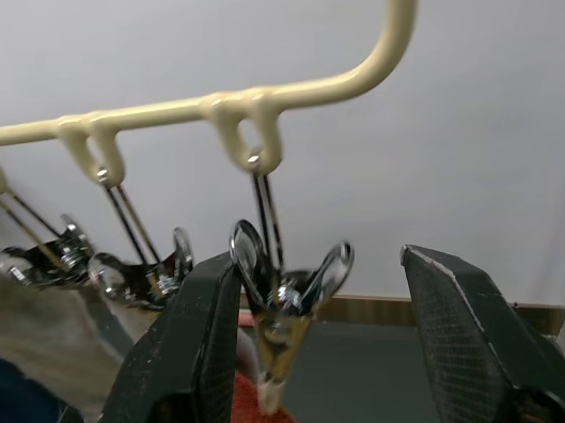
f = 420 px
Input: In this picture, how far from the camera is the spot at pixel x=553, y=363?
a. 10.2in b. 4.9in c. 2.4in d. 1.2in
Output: c
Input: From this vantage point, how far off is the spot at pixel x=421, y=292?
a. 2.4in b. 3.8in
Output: b
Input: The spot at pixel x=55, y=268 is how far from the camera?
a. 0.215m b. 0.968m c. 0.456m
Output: a
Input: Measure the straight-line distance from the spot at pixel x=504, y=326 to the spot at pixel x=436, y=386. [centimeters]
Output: 2.5cm
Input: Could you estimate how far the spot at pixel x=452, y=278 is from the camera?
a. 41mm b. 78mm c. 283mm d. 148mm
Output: b
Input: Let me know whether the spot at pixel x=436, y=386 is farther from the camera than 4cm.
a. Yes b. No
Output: a
